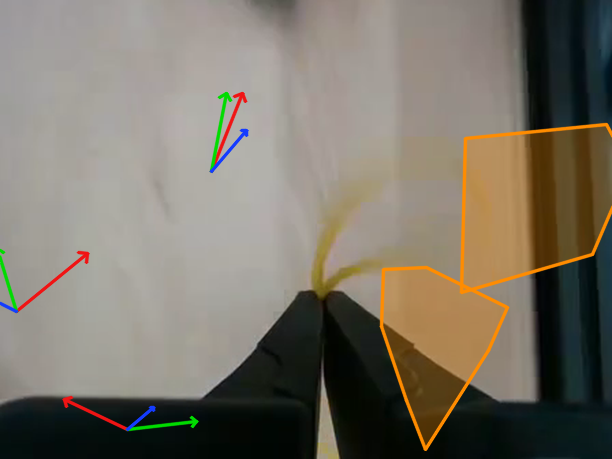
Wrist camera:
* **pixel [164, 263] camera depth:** 178mm
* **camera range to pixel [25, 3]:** 191mm
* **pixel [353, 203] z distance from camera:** 177mm
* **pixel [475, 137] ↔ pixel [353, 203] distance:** 54mm
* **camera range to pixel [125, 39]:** 187mm
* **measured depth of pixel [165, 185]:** 181mm
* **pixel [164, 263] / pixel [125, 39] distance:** 99mm
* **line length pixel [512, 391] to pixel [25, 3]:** 262mm
